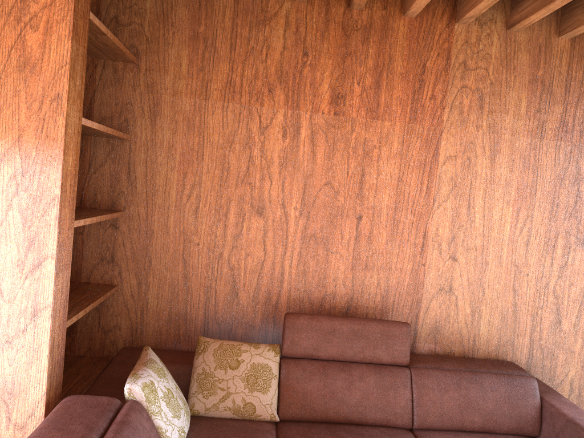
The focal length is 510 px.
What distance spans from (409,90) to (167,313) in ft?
5.56

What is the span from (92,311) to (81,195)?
23.3 inches

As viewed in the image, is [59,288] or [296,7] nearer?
[59,288]

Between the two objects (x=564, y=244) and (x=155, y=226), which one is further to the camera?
(x=564, y=244)

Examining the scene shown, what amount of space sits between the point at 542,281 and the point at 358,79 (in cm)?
147

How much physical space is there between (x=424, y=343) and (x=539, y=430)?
2.16 ft

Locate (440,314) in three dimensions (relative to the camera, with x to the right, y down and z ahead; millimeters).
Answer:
(754, 498, 2717)

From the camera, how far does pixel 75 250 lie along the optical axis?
2.54 m

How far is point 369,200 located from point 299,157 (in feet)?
1.41

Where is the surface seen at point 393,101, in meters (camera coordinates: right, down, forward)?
(0.48, -0.62, 2.61)

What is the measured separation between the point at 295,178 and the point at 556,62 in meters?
1.51

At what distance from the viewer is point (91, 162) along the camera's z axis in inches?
99.1

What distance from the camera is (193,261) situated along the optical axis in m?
2.59

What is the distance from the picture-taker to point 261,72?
255 cm

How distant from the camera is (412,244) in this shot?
2677mm

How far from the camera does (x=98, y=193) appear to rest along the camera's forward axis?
99.6 inches

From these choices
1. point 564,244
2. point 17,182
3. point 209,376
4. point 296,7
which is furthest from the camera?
point 564,244

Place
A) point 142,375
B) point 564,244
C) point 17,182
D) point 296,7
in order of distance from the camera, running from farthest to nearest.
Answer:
1. point 564,244
2. point 296,7
3. point 142,375
4. point 17,182

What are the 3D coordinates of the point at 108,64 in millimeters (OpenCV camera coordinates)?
(-946, -776, 2488)

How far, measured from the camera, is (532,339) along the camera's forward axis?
277 centimetres

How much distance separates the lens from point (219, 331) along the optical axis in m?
2.63

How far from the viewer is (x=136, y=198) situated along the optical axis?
255 cm
